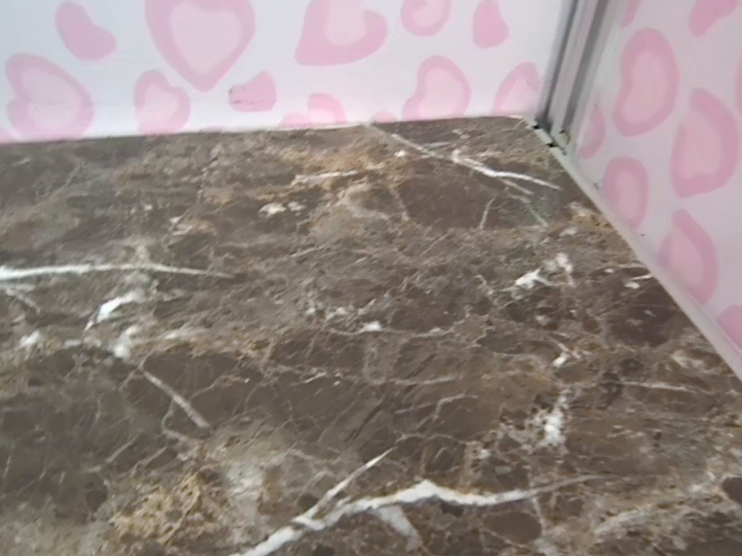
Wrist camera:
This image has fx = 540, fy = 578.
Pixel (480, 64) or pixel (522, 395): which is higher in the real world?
pixel (480, 64)
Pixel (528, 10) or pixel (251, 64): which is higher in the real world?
pixel (528, 10)
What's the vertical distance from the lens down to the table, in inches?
7.7
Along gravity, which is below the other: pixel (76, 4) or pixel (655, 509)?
pixel (655, 509)
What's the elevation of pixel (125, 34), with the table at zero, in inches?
2.0
